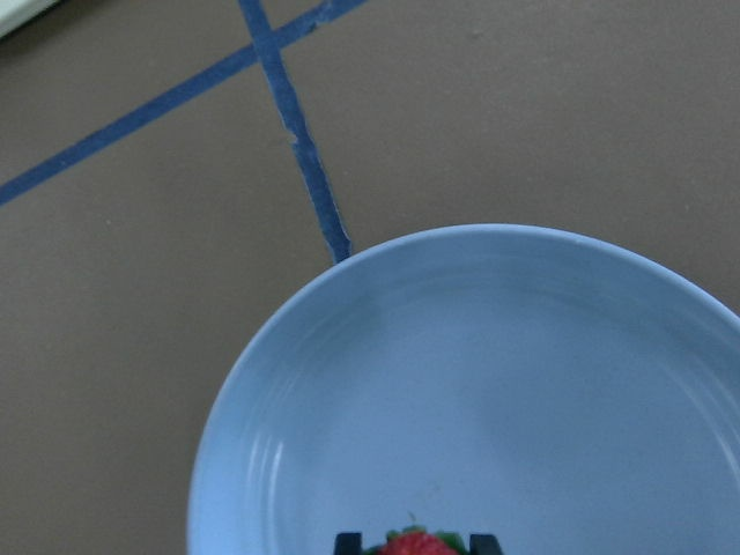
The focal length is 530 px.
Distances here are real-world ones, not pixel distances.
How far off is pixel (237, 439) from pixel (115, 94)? Roughly 20.2 cm
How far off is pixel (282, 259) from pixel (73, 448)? Roughly 15.5 cm
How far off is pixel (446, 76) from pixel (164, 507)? Roughly 24.5 cm
